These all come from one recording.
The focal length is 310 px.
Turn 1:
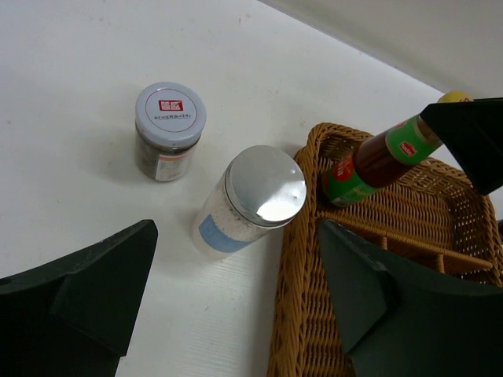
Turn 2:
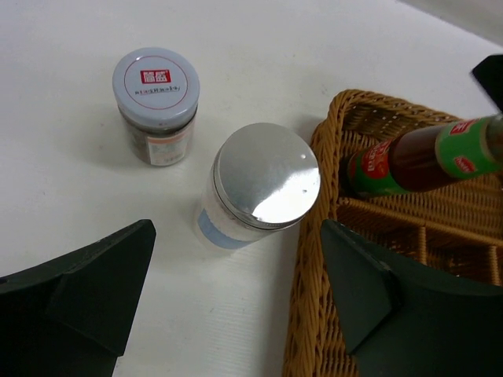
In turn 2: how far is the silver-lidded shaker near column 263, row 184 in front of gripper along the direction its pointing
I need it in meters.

0.022 m

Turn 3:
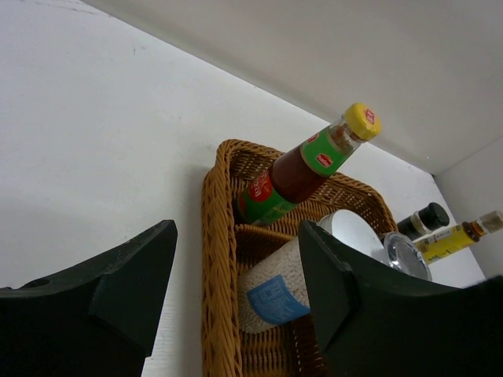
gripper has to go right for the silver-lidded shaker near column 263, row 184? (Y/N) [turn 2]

Y

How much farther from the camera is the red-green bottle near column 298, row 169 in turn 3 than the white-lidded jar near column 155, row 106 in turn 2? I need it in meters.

0.076 m

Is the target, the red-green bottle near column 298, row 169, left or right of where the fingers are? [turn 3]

Right

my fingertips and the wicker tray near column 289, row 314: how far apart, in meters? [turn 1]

0.175 m

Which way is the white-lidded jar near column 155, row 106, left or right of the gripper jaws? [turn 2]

Left

